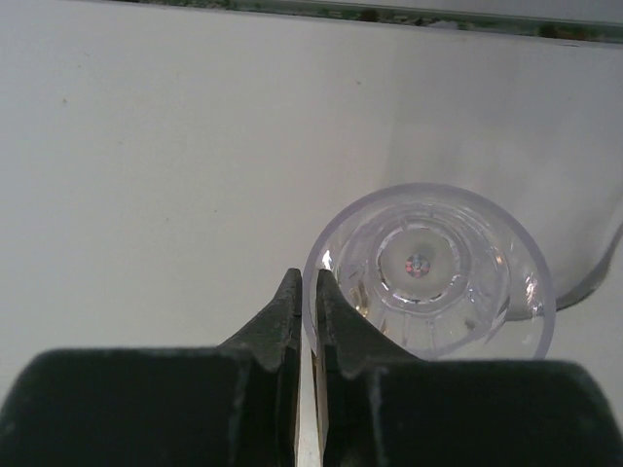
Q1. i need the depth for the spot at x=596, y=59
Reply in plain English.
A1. Looking through the camera, the spot at x=596, y=59 is about 0.188 m away.

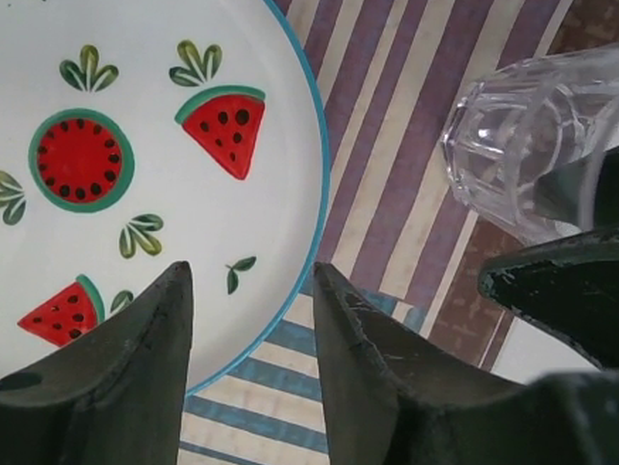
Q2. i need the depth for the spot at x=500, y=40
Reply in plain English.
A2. Looking through the camera, the spot at x=500, y=40 is about 0.232 m away.

